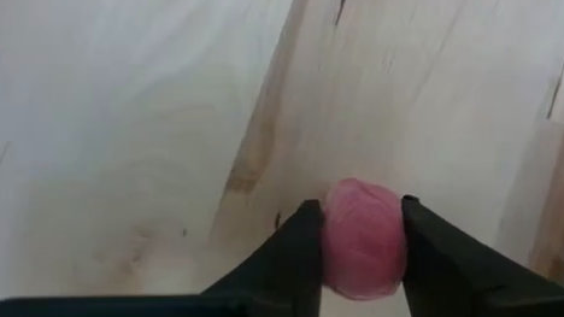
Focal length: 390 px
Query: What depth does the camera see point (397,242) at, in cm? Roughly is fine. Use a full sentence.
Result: The camera is separated from point (397,242) by 9cm.
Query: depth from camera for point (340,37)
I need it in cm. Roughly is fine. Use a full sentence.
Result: In this image, the depth of point (340,37) is roughly 11cm.
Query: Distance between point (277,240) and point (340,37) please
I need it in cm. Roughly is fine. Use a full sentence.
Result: Going straight from point (277,240) to point (340,37) covers 6cm.
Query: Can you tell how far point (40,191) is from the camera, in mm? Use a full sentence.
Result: From where the picture was taken, point (40,191) is about 100mm away.
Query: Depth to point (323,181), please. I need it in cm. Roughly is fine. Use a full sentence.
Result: Looking through the camera, point (323,181) is about 11cm away.
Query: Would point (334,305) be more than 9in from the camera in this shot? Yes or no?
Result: no
